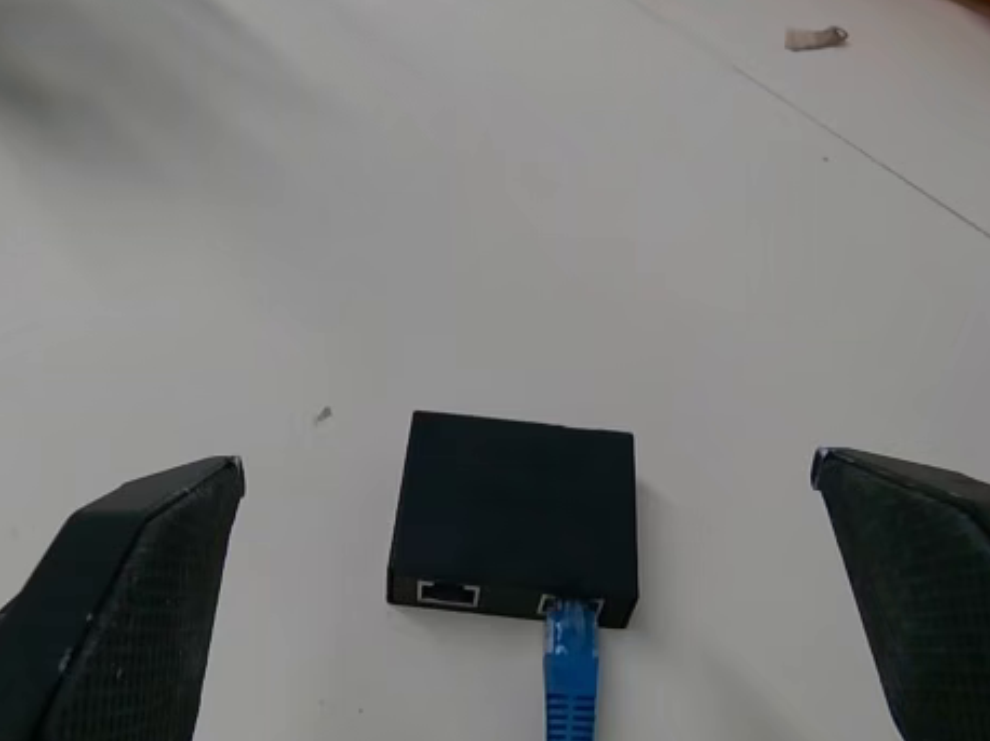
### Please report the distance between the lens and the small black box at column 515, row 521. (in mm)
About 191 mm.

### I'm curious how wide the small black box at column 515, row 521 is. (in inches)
About 2.1 in.

